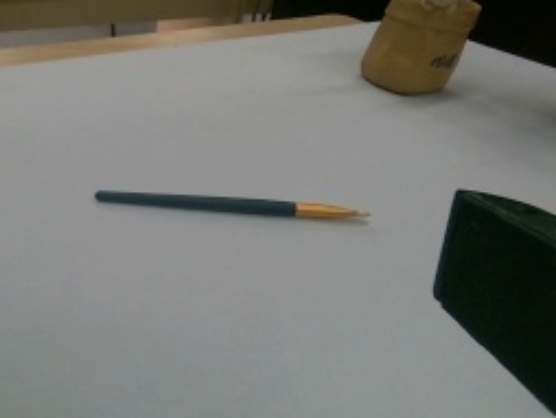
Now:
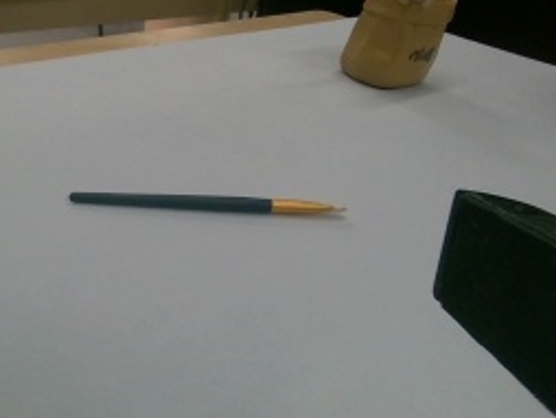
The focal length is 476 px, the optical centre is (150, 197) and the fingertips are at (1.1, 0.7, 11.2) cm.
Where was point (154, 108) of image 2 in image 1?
[174, 109]
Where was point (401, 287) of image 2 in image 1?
[414, 291]
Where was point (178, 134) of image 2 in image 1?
[198, 136]
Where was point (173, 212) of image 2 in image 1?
[194, 213]
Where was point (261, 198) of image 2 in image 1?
[283, 201]
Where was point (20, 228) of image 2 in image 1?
[36, 226]
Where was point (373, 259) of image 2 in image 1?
[396, 264]
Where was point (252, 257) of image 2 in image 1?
[276, 259]
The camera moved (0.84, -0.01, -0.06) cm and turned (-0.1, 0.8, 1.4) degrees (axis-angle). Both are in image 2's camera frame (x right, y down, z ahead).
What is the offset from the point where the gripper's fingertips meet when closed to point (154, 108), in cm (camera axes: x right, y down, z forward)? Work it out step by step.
Same point in image 1: (174, 109)
Lens distortion: small
Corrected for the turn = (174, 109) rotated by (0.1, -0.8, -1.4) degrees = (165, 108)
Disparity in x = 165 - 154 = 11 px
Pixels from centre = 165 - 150 = 15 px
Depth = (focal length * move right - pixels from centre * move ahead) / disparity = (476 * 0.84 - 15 * (-0.06)) / 11 = (399.84 - (-0.9)) / 11 = 400.74 / 11 = 36.4 cm
Right of the camera = (x - centre x) * depth / focal length = (154 - 150) * 36.4 / 476 = 0.3 cm
Down from the camera = (y - centre y) * depth / focal length = (108 - 197) * 36.4 / 476 = -6.8 cm
Offset = (right, down, depth) - fingertips = (0.3, -6.8, 36.4) - (1.1, 0.7, 11.2) = (-0.8, -7.5, 25.2) cm
Between the fingers? no
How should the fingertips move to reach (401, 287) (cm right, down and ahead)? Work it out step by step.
Same point in image 1: (414, 291)
Lens distortion: small
Corrected for the turn = (414, 291) rotated by (0.1, -0.8, -1.4) degrees = (407, 283)
Disparity in x = 407 - 401 = 6 px, too small to triangulate
Depth by eye ~ 22.2 cm
Right of the camera = (x - centre x) * depth / focal length = (401 - 150) * 22.2 / 476 = 11.7 cm
Down from the camera = (y - centre y) * depth / focal length = (287 - 197) * 22.2 / 476 = 4.2 cm
Offset = (right, down, depth) - fingertips = (11.7, 4.2, 22.2) - (1.1, 0.7, 11.2) = (10.6, 3.5, 11.0) cm
Between the fingers? no
